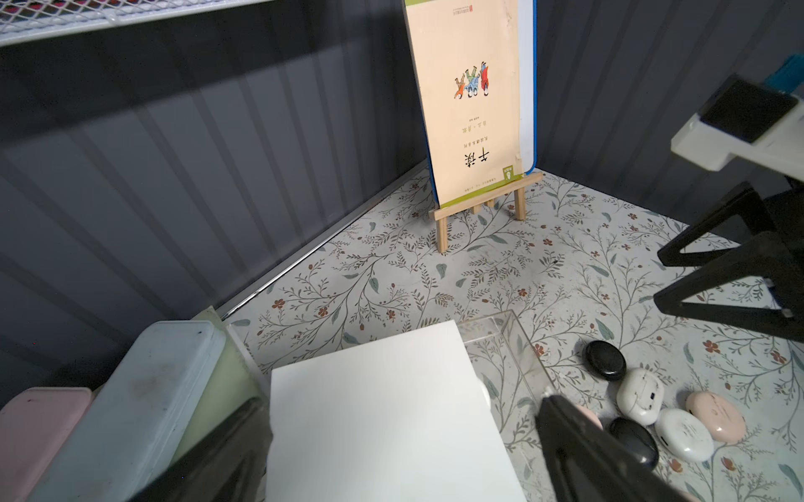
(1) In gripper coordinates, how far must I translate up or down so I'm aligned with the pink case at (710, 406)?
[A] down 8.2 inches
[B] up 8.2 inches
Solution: A
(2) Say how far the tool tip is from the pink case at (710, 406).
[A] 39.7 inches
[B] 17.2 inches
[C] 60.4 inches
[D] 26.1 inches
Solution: B
